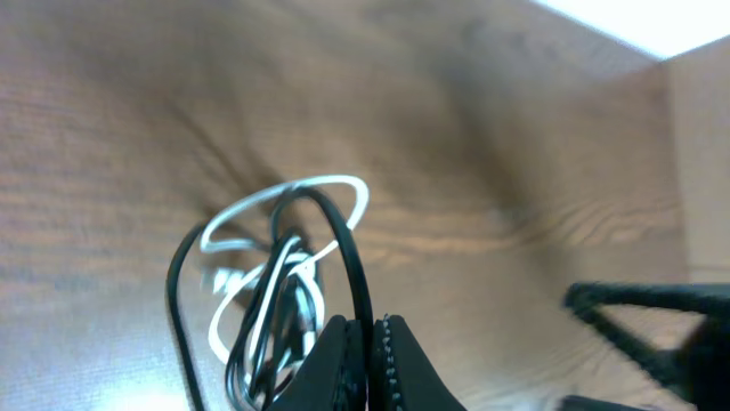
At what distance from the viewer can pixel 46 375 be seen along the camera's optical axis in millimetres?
221

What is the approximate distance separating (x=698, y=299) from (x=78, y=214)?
0.355 metres

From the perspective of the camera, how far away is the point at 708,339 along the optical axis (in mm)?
183

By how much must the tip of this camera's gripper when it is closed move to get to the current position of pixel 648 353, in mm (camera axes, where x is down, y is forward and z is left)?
(46, 104, -153)

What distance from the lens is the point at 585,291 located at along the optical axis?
0.658 feet

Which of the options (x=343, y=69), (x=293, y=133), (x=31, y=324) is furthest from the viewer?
(x=343, y=69)

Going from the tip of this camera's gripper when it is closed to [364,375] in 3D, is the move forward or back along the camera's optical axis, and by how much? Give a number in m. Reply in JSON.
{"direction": "back", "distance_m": 0.018}

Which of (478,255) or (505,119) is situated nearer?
(478,255)

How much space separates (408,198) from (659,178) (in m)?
0.586

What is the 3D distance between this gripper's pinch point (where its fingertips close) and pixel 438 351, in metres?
0.310

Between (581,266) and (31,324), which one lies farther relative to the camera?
(581,266)

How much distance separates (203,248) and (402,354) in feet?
0.777

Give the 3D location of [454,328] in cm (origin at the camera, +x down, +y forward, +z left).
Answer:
(12.8, 38.8, -9.1)

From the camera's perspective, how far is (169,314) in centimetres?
25.7

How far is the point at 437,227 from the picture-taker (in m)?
0.389

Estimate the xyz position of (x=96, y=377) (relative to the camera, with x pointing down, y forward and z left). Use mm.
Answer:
(109, 232, 172)

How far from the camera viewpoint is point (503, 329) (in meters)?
0.427

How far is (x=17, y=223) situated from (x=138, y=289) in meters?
0.077

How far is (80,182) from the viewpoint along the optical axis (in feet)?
0.778

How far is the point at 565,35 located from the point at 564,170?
0.695ft

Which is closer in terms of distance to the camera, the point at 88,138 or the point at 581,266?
the point at 88,138

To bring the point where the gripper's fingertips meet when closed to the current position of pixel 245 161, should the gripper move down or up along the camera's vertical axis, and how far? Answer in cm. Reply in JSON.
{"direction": "up", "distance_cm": 6.9}

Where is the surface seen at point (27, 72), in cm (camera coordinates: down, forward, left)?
(-8.3, 22.9, 21.2)

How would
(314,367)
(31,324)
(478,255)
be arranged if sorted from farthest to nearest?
(478,255)
(31,324)
(314,367)

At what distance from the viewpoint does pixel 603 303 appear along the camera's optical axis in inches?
7.78

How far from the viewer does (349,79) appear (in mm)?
350

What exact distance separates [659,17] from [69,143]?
2.634 feet
